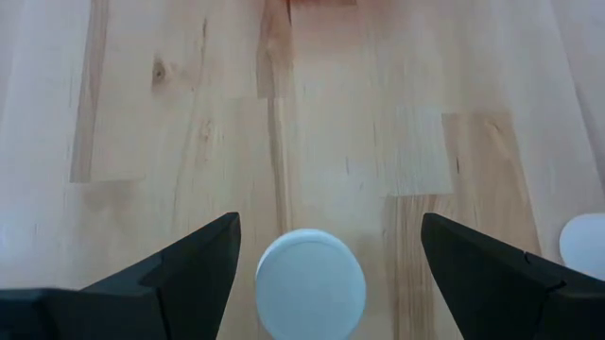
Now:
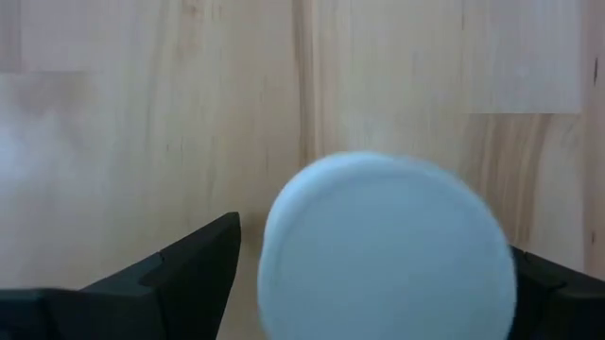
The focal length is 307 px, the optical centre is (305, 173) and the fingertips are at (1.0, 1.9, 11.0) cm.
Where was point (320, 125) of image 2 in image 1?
[290, 210]
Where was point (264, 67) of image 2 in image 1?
[252, 173]
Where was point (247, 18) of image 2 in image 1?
[240, 142]
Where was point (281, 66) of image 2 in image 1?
[263, 171]
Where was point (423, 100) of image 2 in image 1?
[354, 189]
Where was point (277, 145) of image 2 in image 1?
[261, 225]
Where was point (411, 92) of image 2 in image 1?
[347, 184]
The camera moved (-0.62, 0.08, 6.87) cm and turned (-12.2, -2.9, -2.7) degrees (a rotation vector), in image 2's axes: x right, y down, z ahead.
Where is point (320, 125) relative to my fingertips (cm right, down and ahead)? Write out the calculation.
Match in image 1: (290, 210)
Lens distortion: small, but the parallax is too slight for a reliable depth
Depth by eye ≈ 12.8 cm
Right of the camera = (x - centre x) · depth / focal length = (320 - 305) · 12.8 / 307 = 0.6 cm
Down from the camera = (y - centre y) · depth / focal length = (125 - 173) · 12.8 / 307 = -2.0 cm
From the fingertips = (right, down, depth) - fingertips = (0.6, -2.0, 12.8) - (1.0, 1.9, 11.0) = (-0.4, -3.9, 1.8) cm
Between the fingers? no
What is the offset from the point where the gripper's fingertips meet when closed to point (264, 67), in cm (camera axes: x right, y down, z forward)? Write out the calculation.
Match in image 1: (252, 173)
Lens distortion: small
Without the rotation = (252, 173) rotated by (12.2, 2.9, 2.7) degrees = (268, 105)
Shift in y = 105 - 67 = 38 px
Pixels from centre = 105 - 173 = -68 px
Depth = (focal length · move down - pixels from centre · move ahead) / shift = (307 · 0.08 - (-68) · 6.87) / 38 = (24.56 - (-467.16)) / 38 = 491.72 / 38 = 12.9 cm
Right of the camera = (x - centre x) · depth / focal length = (264 - 305) · 12.9 / 307 = -1.7 cm
Down from the camera = (y - centre y) · depth / focal length = (67 - 173) · 12.9 / 307 = -4.5 cm
From the fingertips = (right, down, depth) - fingertips = (-1.7, -4.5, 12.9) - (1.0, 1.9, 11.0) = (-2.7, -6.4, 1.9) cm
Between the fingers? no
